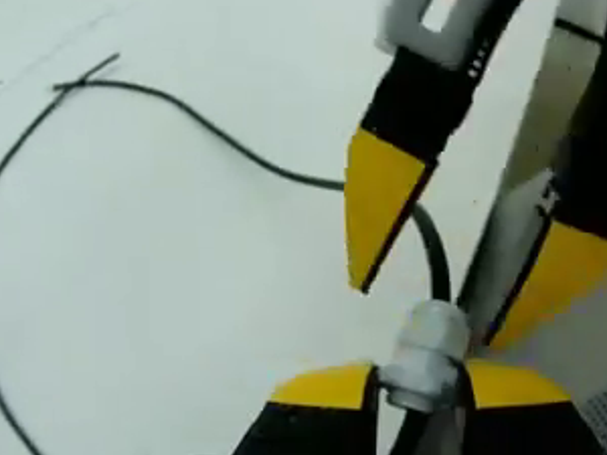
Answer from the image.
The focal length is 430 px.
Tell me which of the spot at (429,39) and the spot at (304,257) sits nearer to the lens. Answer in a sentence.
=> Measured from the camera, the closer of the spot at (429,39) and the spot at (304,257) is the spot at (429,39).
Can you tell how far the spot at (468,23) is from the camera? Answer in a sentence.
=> The image puts the spot at (468,23) at a depth of 8.1 centimeters.
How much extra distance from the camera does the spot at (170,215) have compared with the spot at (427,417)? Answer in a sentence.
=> Relative to the spot at (427,417), the spot at (170,215) is further back by 8.8 centimeters.
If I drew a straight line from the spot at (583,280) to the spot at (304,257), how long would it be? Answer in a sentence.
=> Measured point to point, the spot at (583,280) and the spot at (304,257) are 23.1 centimeters apart.
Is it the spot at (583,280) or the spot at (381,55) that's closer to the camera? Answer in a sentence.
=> From the camera's viewpoint, the closer of the spot at (583,280) and the spot at (381,55) is the spot at (583,280).
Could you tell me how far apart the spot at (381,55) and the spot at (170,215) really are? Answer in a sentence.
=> The spot at (170,215) lies at a distance from the spot at (381,55) of about 28.3 centimeters.
